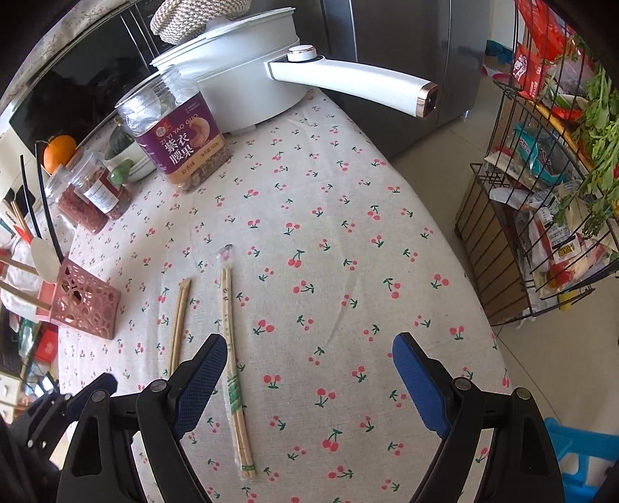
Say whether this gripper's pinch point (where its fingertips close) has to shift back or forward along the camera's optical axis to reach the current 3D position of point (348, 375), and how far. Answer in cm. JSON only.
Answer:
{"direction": "forward", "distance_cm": 3.4}

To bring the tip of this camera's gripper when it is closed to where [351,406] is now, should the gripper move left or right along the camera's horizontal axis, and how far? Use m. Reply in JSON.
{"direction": "right", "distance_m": 0.028}

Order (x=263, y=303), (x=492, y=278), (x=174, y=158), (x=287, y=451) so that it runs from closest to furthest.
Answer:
1. (x=287, y=451)
2. (x=263, y=303)
3. (x=174, y=158)
4. (x=492, y=278)

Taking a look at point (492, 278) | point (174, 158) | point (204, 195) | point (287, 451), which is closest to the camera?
point (287, 451)

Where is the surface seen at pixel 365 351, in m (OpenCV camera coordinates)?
(0.040, 0.059, 0.169)

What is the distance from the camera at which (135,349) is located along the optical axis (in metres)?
0.200

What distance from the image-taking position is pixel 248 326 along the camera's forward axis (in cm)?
19.3

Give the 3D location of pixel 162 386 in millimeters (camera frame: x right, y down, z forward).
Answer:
(-54, 41, 67)

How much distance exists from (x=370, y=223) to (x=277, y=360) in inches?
5.72

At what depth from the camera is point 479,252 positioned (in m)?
0.397

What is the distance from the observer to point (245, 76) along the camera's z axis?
22.2cm

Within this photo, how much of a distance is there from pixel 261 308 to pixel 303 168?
0.550 feet

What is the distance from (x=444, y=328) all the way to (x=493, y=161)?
33.2cm

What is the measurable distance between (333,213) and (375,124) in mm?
421

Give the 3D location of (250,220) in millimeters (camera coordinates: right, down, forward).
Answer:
(-63, -54, 241)

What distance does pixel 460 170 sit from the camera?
23.87 inches

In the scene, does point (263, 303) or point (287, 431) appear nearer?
point (287, 431)

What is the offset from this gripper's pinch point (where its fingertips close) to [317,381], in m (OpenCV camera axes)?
(0.004, 0.045, 0.036)

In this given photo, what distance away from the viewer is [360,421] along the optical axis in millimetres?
146

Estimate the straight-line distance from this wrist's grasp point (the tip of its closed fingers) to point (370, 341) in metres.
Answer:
0.062

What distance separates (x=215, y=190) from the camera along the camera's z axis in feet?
0.890

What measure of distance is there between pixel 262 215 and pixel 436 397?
223 mm

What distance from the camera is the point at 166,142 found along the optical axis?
0.205m

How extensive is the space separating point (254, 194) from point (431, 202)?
1.674 feet

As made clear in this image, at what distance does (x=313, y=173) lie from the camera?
0.254 meters

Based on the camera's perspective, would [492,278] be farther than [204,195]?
Yes

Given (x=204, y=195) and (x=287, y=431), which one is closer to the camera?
(x=287, y=431)
